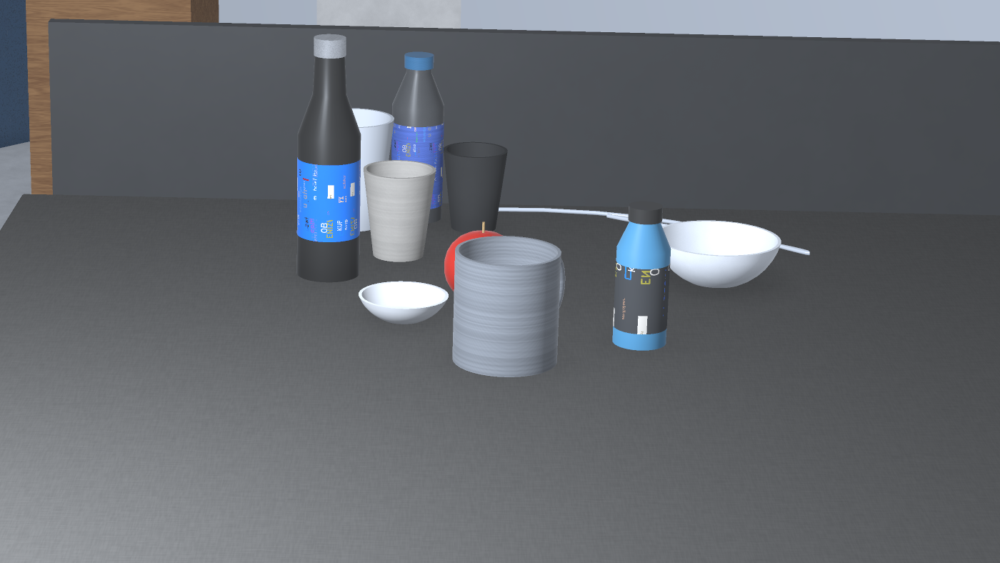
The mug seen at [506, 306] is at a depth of 2.0 m.
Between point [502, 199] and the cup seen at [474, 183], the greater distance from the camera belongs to point [502, 199].
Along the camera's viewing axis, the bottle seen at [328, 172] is 2.2 m out.
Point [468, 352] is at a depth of 2.0 m.
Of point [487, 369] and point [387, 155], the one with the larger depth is point [387, 155].
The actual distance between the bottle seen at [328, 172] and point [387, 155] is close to 0.2 m.
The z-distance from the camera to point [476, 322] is 2.0 m.
